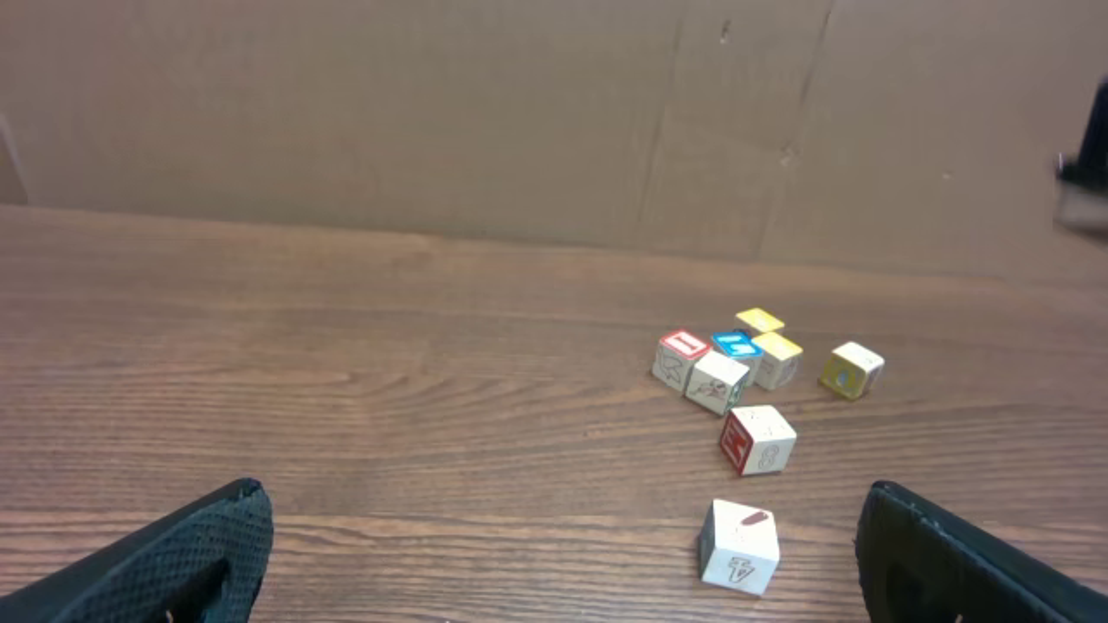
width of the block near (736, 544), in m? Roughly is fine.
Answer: Approx. 0.04 metres.
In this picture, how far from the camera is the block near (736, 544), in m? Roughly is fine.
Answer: Approx. 0.27 metres.
